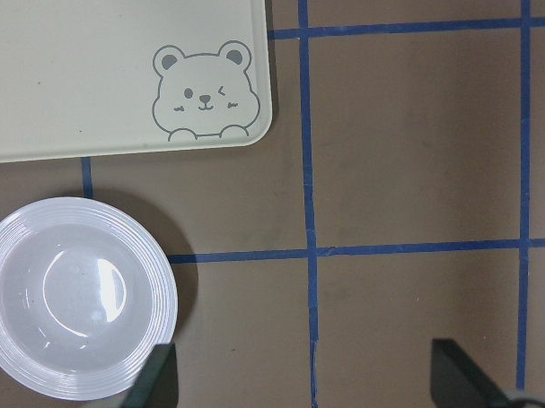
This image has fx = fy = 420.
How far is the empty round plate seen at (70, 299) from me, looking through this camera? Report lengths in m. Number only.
0.473
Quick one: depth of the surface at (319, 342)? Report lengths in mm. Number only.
485
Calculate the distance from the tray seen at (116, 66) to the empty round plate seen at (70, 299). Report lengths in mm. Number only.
264
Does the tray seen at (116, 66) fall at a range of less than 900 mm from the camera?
yes
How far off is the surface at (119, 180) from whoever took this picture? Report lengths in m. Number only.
0.462
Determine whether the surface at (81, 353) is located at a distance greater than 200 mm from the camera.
yes
